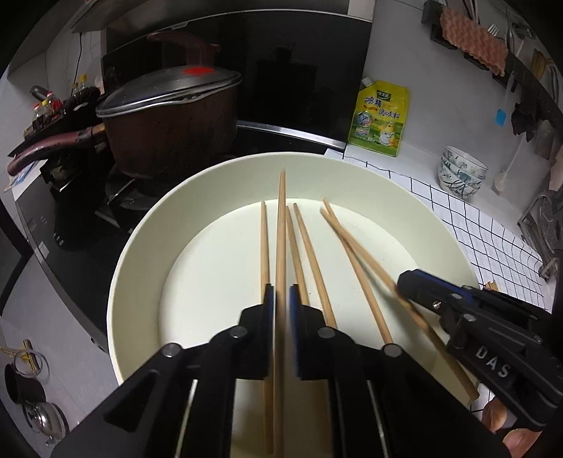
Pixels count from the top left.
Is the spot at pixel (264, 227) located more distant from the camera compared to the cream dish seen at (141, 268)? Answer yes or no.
yes

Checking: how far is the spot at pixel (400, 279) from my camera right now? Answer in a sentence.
The distance between the camera and the spot at pixel (400, 279) comes out to 13.4 centimeters.

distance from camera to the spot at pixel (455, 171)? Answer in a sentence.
The camera is separated from the spot at pixel (455, 171) by 32.1 centimeters.

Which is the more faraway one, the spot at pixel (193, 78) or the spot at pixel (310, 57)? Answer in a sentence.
Checking the spot at pixel (193, 78) against the spot at pixel (310, 57), the farther from the camera turns out to be the spot at pixel (310, 57).

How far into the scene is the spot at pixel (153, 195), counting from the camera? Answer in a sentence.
The distance from the camera to the spot at pixel (153, 195) is 22.1 centimeters.

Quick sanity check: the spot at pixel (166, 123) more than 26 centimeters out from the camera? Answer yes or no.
no

